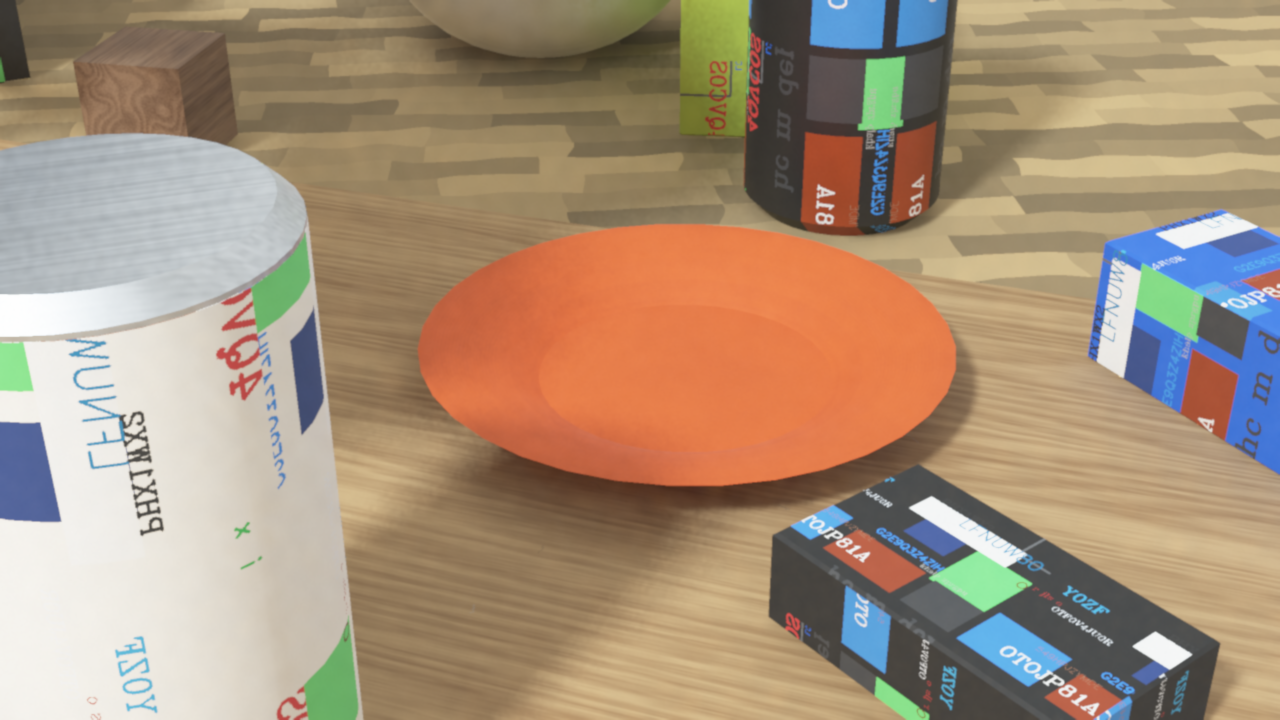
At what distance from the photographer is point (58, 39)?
690 millimetres

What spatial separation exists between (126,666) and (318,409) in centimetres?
4.8

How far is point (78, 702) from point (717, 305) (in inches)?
10.02

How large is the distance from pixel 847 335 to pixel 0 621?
0.257 metres

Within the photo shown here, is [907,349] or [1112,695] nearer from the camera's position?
[1112,695]

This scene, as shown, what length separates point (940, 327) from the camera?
436 millimetres

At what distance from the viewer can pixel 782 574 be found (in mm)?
343

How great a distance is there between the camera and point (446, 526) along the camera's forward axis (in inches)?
15.07

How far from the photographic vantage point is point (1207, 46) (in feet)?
2.234

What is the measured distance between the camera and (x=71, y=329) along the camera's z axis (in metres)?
0.219

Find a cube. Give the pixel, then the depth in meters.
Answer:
[158,85], 0.549 meters

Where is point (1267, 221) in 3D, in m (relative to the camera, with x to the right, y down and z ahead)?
(0.203, -0.045, 0.531)

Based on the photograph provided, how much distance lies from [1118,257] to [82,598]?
0.289 meters

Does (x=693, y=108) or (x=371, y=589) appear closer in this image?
(x=371, y=589)

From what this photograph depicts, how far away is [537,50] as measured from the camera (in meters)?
0.652

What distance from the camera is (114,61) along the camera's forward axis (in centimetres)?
55.1

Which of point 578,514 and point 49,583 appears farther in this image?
point 578,514

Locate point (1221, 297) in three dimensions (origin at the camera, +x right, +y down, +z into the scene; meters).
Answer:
(0.144, -0.015, 0.405)
